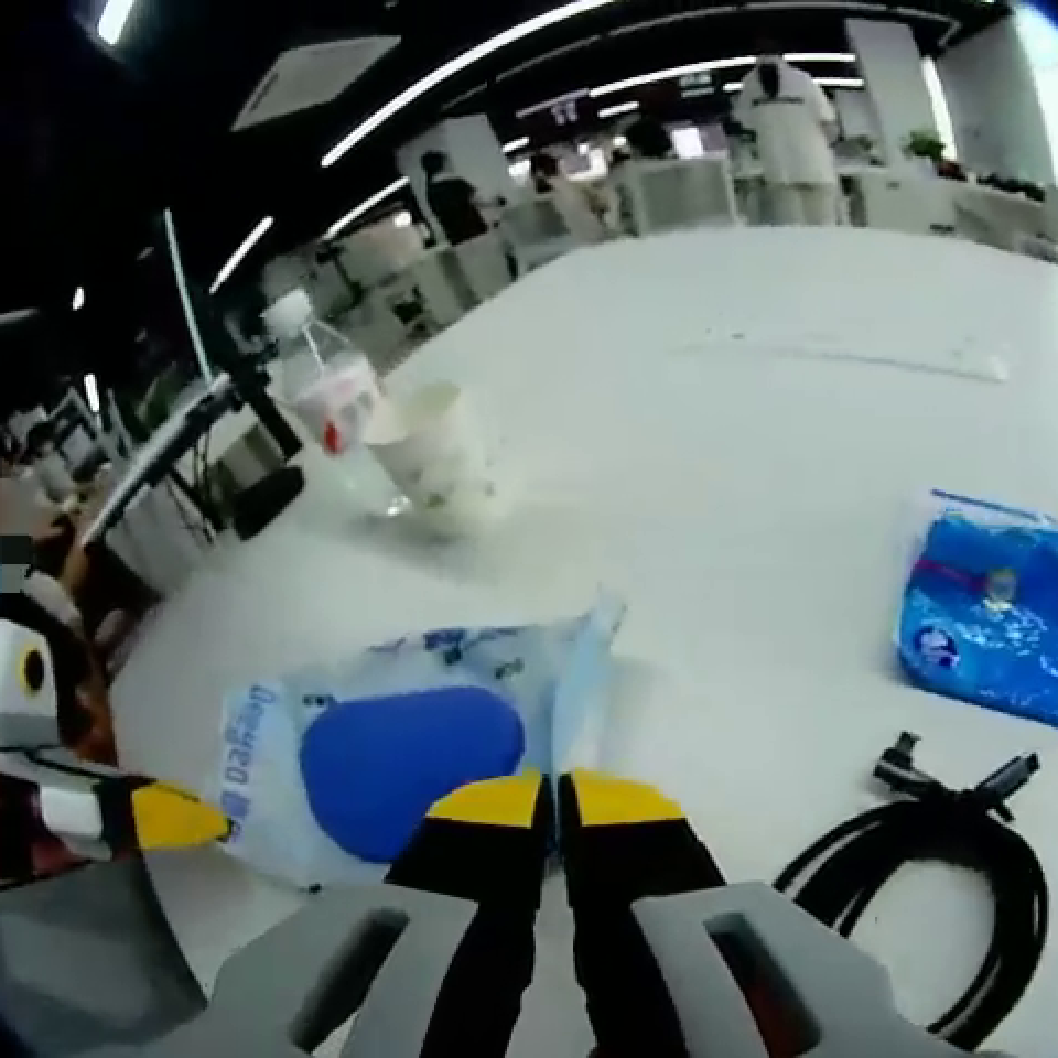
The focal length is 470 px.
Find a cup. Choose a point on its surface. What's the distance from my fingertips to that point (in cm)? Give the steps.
Where the fingertips would meet: at (582, 740), depth ≈ 12.8 cm
Cup: at (426, 439), depth ≈ 22.9 cm
Forward = object depth - fingertip depth = 22.9 - 12.8 = 10.1 cm
Right of the fingertips ≈ -7.1 cm
Down from the fingertips ≈ -11.2 cm
Straight-line distance = √(forward² + right² + down²) = √(10.1² + (-7.1)² + (-11.2)²) = 16.7 cm
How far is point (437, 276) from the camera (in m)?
3.268
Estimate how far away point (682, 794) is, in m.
0.141
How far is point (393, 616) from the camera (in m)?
0.258
